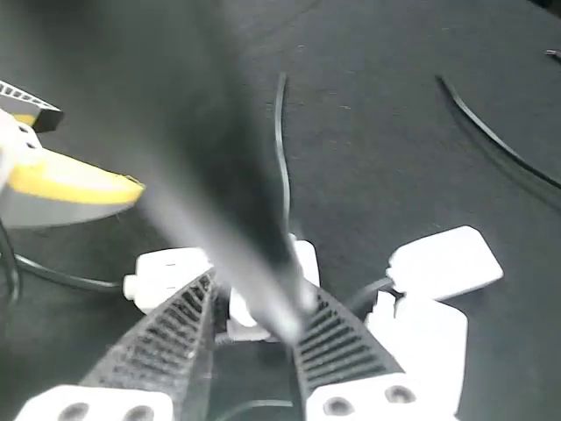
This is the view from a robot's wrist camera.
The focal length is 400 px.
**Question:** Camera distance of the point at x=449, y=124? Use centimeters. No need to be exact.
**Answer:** 26

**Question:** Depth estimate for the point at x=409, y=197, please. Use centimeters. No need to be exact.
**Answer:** 24

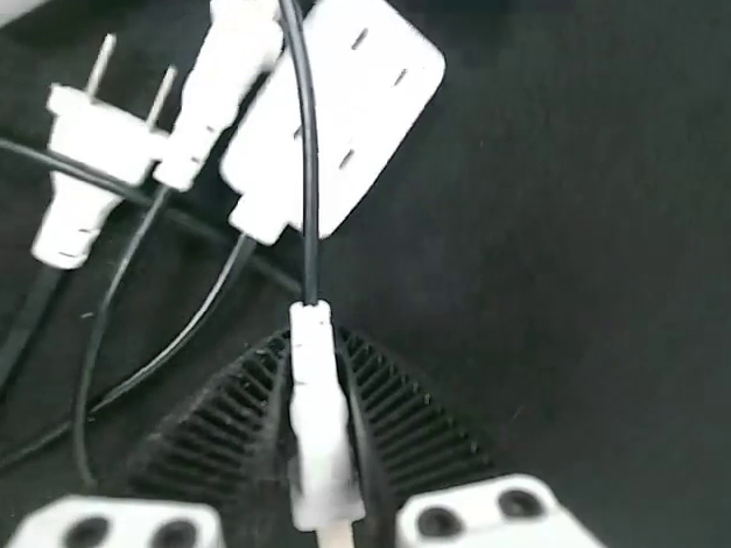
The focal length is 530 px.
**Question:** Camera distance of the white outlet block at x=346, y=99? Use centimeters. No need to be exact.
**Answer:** 12

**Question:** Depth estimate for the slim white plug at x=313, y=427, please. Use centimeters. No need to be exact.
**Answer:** 11

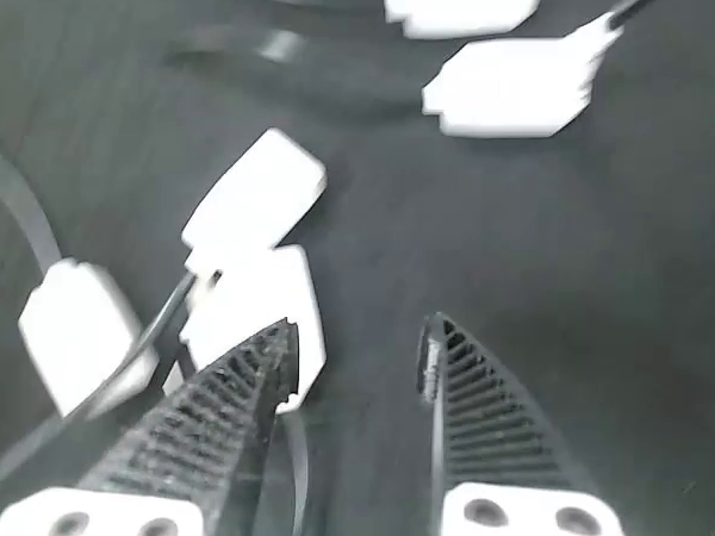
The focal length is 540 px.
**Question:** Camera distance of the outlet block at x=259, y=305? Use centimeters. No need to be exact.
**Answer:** 21

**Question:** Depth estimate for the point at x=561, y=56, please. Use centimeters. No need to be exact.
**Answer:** 21

